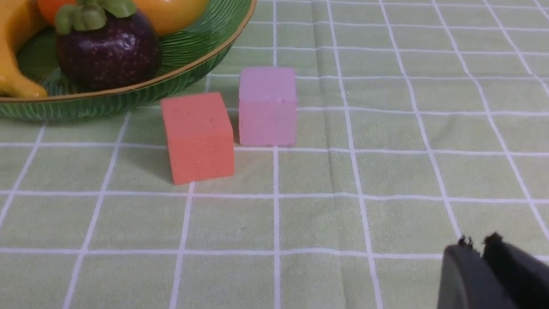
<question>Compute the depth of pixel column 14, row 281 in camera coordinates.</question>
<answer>About 0.246 m.</answer>
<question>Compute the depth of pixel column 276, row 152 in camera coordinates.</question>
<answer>About 0.315 m.</answer>
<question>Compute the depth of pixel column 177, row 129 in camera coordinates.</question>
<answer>About 0.276 m.</answer>
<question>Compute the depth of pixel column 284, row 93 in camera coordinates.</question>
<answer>About 0.300 m.</answer>
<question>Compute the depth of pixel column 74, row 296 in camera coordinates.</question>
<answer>About 0.242 m.</answer>
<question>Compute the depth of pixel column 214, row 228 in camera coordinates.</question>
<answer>About 0.272 m.</answer>
